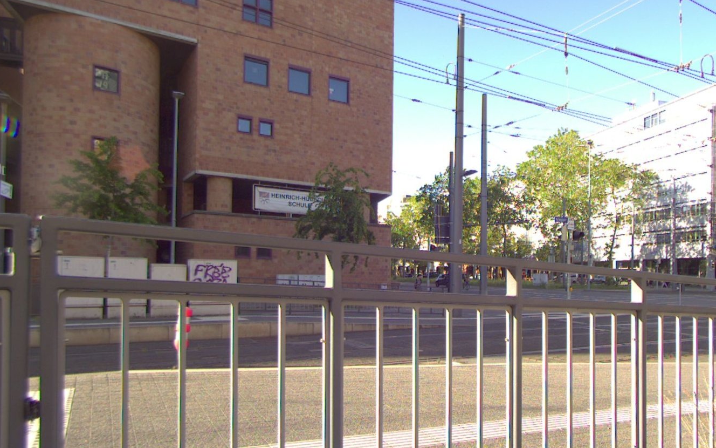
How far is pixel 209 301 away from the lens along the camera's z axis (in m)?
13.7

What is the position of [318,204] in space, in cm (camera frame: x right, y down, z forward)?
(-187, -91, 2663)

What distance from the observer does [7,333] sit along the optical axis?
958 centimetres

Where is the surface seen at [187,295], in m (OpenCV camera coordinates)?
(-4.18, 1.71, 13.51)

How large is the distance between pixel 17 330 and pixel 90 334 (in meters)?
1.08

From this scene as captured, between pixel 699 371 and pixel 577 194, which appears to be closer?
pixel 699 371

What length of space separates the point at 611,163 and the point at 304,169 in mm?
42566

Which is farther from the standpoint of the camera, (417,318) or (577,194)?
(577,194)

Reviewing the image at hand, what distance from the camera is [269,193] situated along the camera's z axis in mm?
31211

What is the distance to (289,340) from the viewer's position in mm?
10263

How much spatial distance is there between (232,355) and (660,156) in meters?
77.6

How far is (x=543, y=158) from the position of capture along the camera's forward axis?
7561 centimetres

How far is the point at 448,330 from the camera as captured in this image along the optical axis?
1208 centimetres

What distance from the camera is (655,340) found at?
1004cm

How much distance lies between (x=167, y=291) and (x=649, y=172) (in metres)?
60.6

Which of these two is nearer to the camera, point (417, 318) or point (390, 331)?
point (390, 331)

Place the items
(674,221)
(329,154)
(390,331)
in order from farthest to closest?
(674,221), (329,154), (390,331)

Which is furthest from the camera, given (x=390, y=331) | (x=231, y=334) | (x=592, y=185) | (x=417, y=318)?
(x=592, y=185)

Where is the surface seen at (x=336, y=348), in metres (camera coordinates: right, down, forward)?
(-0.37, 2.08, 9.18)

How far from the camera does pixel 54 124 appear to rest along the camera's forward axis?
26816 mm

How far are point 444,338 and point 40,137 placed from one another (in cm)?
2392

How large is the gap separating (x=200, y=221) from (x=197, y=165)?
279 centimetres

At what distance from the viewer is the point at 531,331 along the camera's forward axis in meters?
12.1
